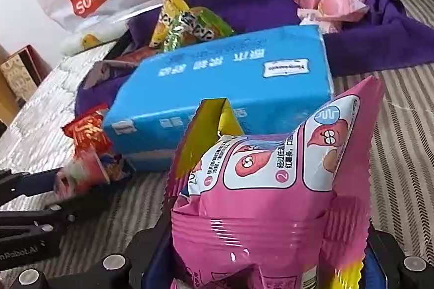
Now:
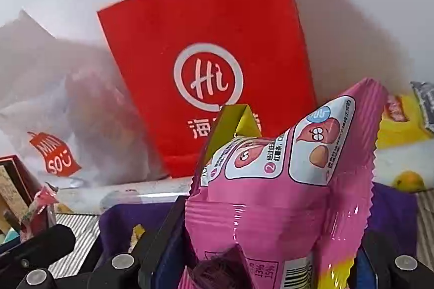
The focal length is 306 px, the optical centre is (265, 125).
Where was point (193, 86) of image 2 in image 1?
out of view
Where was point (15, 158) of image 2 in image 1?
[30, 45]
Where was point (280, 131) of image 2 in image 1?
out of view
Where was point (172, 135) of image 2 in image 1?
out of view
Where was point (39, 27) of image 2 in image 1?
out of view
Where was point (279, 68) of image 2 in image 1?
out of view
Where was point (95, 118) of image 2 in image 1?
out of view
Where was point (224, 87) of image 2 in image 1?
out of view
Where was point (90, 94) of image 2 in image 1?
out of view
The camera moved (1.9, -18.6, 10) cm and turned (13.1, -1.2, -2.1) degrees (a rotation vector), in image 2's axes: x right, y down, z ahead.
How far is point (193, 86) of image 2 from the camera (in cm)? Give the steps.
In image 1: out of view, so can't triangulate
Depth by eye: about 34.8 cm
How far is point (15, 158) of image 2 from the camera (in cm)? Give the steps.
In image 1: (30, 45)
Lens distortion: too large to triangulate
Depth by eye: about 64.4 cm
